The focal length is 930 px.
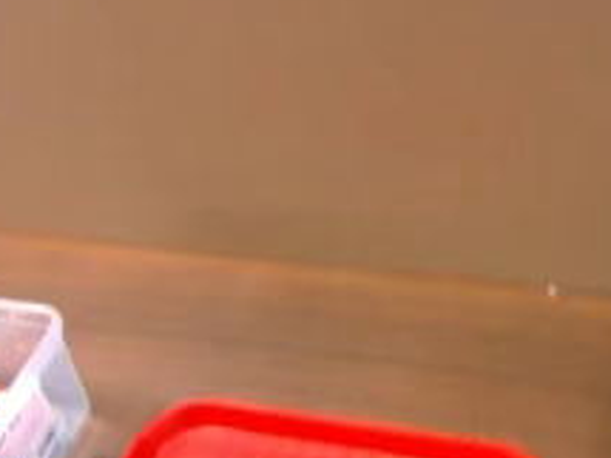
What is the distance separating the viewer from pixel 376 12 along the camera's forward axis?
0.598 metres

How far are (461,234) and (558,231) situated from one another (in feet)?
0.250

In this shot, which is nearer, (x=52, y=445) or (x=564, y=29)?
(x=564, y=29)

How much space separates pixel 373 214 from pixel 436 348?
0.115 meters

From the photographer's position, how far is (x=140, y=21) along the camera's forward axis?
67.4cm

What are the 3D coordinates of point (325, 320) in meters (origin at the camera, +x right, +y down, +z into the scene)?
(0.019, 0.071, 0.742)

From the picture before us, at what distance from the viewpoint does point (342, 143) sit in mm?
686

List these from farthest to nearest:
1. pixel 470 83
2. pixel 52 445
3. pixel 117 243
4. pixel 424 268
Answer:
1. pixel 117 243
2. pixel 424 268
3. pixel 52 445
4. pixel 470 83

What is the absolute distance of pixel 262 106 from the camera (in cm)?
68.9

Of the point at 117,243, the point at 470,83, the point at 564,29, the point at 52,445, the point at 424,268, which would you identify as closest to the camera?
the point at 564,29

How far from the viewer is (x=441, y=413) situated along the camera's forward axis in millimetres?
652

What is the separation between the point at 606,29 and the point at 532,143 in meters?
0.106

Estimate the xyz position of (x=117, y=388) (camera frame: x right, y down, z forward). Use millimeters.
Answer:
(-137, 119, 737)

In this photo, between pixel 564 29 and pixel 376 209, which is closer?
pixel 564 29

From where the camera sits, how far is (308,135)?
0.692 metres

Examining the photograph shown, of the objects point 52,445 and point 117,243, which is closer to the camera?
point 52,445

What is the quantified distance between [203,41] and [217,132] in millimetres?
82

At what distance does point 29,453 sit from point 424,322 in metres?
0.289

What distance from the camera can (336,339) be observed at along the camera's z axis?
0.725 m

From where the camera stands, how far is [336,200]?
2.389 ft

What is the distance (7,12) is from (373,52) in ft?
0.926

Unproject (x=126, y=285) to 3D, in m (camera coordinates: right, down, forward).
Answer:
(-0.147, 0.046, 0.819)

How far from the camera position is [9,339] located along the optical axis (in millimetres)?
698
